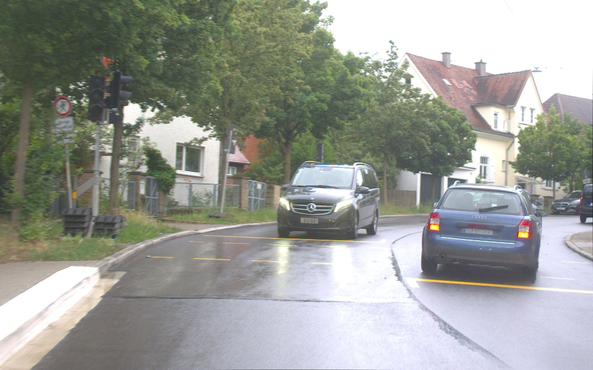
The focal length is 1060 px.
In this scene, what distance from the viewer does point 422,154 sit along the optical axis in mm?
53076

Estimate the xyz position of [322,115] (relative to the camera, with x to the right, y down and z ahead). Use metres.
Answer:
(0.99, -2.35, 37.75)

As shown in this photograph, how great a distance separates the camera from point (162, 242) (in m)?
19.7

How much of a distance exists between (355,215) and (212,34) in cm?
538

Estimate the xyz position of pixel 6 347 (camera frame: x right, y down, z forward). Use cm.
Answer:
(-216, 124, 793)

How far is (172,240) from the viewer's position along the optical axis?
69.4ft

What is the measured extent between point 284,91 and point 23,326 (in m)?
25.5

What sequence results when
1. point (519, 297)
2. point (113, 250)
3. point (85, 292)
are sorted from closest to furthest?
point (85, 292) → point (519, 297) → point (113, 250)

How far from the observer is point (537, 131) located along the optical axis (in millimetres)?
66987

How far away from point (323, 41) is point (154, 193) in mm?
8143

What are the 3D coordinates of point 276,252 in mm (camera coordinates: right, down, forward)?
(-325, 1266, 18890)

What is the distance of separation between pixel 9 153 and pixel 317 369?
19.5m

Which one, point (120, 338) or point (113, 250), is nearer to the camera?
point (120, 338)

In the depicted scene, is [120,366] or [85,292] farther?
[85,292]

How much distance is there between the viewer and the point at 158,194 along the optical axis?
3664 cm

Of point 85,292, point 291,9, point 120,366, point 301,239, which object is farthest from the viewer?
point 291,9

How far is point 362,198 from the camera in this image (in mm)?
25253

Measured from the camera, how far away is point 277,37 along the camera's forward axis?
3258cm

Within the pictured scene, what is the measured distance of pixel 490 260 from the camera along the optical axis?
48.6 ft

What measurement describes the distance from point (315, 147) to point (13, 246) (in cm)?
3527

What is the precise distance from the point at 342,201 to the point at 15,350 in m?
16.9

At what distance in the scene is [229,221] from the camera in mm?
30482

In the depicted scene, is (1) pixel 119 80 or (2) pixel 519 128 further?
(2) pixel 519 128
